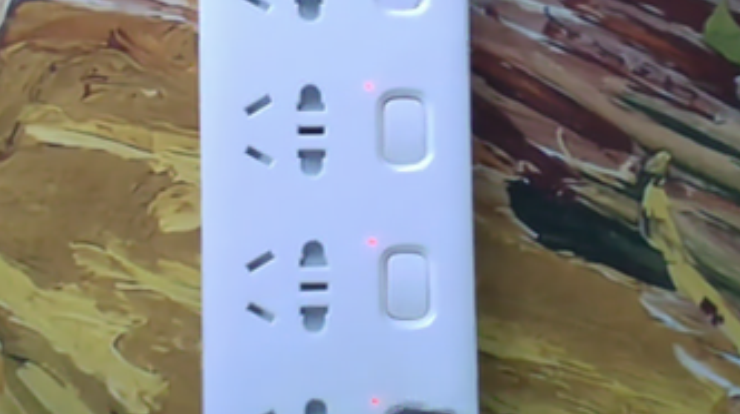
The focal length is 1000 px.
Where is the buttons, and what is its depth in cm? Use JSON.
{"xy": [402, 136], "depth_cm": 27.1}
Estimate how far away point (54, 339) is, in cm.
29.4
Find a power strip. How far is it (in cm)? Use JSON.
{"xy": [333, 156], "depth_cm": 27.0}
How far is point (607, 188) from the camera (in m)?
0.30
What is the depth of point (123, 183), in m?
0.30
